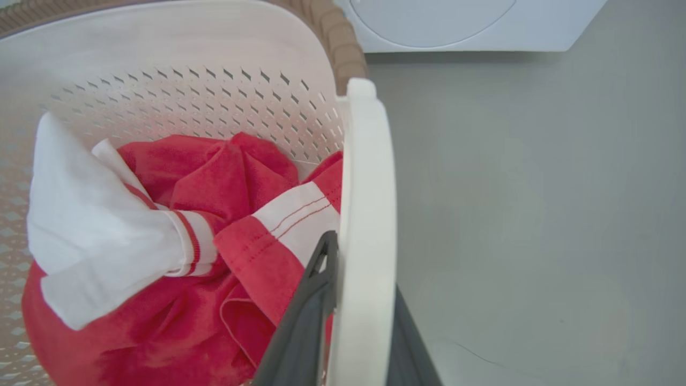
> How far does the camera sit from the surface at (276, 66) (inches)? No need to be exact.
6
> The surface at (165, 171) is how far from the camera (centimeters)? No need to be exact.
19
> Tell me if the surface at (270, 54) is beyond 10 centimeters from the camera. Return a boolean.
True
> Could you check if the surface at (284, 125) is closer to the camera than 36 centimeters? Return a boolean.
True
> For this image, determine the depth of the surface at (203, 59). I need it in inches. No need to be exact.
6
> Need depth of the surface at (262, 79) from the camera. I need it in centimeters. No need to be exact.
16
